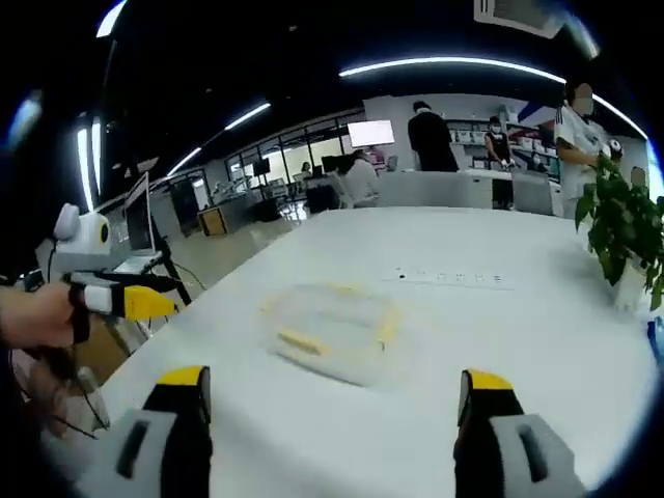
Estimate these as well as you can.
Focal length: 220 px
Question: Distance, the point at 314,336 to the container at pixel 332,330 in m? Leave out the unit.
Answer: 0.030

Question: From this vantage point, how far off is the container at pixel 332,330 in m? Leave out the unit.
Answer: 0.344

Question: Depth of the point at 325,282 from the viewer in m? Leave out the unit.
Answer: 0.484

